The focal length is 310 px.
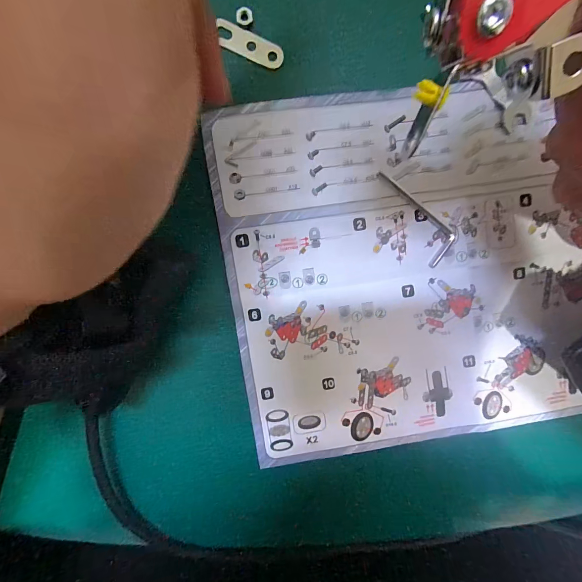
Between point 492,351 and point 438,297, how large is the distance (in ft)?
0.13

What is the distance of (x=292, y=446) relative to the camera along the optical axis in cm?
15.8

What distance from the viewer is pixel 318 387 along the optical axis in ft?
0.51

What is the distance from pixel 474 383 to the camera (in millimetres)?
159

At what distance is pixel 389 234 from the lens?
0.15 m

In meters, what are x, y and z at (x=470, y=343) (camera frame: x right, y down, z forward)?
(0.090, 0.026, 0.157)

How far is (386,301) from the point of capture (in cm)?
15.5

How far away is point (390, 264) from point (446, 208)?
1.48 inches

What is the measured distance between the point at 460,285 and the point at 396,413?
0.235 ft

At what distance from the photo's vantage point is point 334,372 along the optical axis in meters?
0.16

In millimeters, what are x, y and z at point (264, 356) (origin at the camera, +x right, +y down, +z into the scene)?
(-13, 32, 153)

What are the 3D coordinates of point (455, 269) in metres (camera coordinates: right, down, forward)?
(0.081, -0.011, 0.154)

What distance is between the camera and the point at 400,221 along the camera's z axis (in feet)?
0.50

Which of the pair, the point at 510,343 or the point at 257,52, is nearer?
the point at 257,52

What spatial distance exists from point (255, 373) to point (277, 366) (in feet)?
0.04

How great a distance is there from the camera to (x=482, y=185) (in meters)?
0.15

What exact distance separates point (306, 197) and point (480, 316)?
0.10m

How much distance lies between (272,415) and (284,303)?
57 mm

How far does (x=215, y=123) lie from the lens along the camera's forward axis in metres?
0.13
